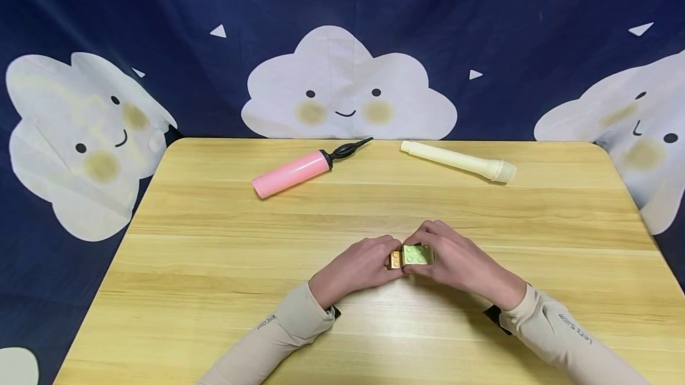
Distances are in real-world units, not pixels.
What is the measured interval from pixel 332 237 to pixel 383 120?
11.89 inches

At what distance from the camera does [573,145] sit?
601 millimetres

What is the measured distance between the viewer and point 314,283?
402mm

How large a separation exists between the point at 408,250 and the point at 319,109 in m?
0.373

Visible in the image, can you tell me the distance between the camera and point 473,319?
44.5cm

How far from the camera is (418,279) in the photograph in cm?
48.2

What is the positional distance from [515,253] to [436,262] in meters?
0.222

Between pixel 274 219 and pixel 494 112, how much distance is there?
1.692 ft

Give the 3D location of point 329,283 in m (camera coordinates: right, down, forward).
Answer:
(-0.019, 0.144, 0.395)

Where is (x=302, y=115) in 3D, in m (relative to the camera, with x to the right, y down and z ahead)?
(-0.087, -0.187, 0.603)

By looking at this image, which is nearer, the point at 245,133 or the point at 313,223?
the point at 313,223

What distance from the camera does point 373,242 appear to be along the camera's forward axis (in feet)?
1.397

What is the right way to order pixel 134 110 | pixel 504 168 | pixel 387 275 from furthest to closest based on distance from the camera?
pixel 134 110
pixel 504 168
pixel 387 275

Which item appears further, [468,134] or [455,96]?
[468,134]

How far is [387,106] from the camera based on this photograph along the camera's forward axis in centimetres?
58.0

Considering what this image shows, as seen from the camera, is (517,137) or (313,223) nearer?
(313,223)

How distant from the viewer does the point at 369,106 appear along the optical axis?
22.85 inches

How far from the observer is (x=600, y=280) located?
1.494ft

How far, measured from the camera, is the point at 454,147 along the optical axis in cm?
62.8

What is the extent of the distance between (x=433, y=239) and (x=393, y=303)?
16.7cm

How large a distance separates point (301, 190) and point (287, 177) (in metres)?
0.044

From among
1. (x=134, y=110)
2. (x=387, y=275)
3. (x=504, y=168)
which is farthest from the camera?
(x=134, y=110)

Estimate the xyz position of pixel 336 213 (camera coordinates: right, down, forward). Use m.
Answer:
(-0.013, 0.048, 0.556)
